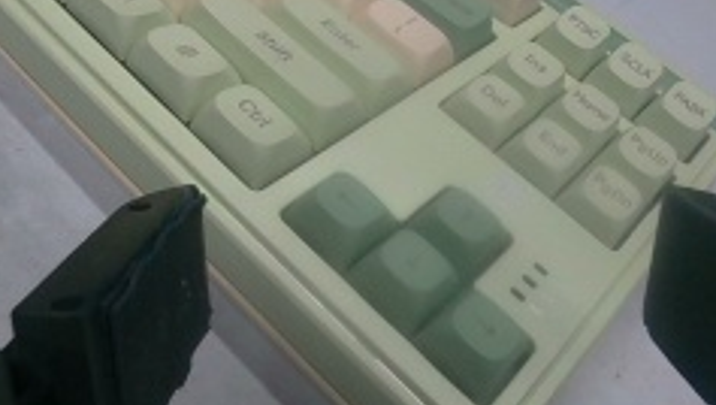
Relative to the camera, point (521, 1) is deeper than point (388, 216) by two inches.
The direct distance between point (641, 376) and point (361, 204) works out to four inches.
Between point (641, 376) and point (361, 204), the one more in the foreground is point (361, 204).
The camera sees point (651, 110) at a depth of seven inches.
